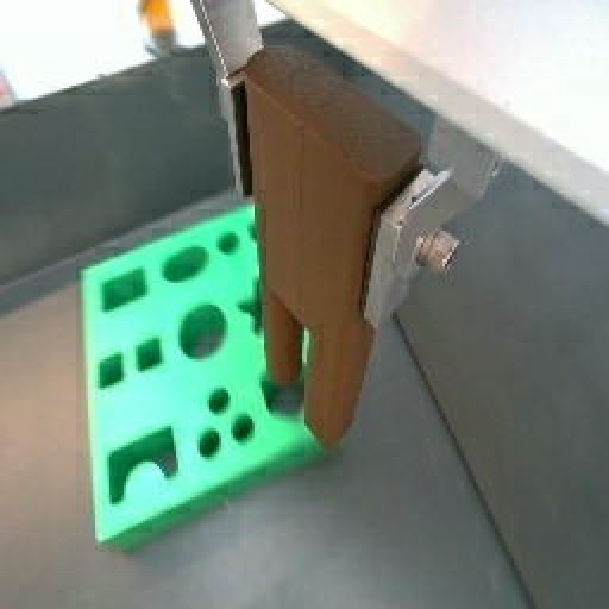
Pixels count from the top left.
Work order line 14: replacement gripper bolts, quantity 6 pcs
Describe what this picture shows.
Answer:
A gripper with metal jaws holds a brown two-pronged piece above a green board with variously shaped holes, inside a grey bin.
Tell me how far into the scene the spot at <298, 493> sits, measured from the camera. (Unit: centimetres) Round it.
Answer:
approx. 37 centimeters
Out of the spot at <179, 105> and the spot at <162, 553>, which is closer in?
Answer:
the spot at <162, 553>
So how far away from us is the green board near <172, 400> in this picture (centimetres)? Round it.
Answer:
approx. 36 centimeters
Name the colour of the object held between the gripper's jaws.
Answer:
Brown
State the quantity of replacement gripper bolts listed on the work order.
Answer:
The work order lists 6 pcs of replacement gripper bolts.
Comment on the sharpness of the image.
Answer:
Somewhat blurry, especially the background
